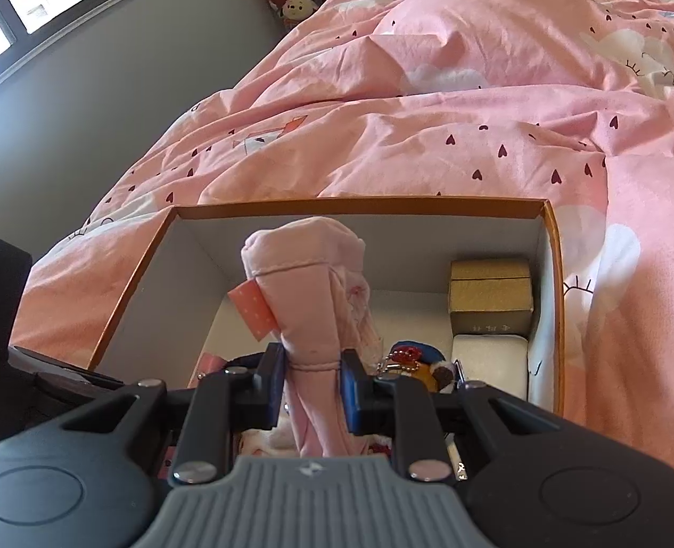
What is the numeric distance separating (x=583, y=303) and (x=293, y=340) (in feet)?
0.87

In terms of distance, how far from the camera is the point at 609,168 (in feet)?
0.95

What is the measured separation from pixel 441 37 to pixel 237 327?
46.9cm

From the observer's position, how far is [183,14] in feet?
4.47

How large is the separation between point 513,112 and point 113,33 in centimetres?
146.6

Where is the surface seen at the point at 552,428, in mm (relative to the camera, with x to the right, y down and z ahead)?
(45, 32, 69)

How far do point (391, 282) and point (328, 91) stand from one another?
378mm

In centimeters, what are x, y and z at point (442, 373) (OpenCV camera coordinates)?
(6.7, 6.3, 24.1)

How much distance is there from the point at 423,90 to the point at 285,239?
50.9cm

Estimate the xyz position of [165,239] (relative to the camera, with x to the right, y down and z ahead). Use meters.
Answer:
(-0.144, -0.028, 0.314)

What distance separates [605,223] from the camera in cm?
29.2

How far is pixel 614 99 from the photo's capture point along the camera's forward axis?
0.33 meters

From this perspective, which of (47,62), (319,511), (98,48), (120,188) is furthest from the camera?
(98,48)

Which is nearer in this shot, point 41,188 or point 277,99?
point 277,99

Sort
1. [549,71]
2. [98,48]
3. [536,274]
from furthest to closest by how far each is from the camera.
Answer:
[98,48] > [549,71] > [536,274]

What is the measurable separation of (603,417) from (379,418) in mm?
203

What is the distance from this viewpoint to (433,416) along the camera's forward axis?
0.08 m

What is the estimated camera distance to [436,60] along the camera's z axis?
0.50 meters

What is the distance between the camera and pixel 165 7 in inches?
50.43

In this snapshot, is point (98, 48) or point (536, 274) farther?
point (98, 48)

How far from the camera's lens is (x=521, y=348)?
0.26 metres

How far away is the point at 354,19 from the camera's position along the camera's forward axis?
2.551ft

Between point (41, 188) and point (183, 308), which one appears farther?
point (41, 188)
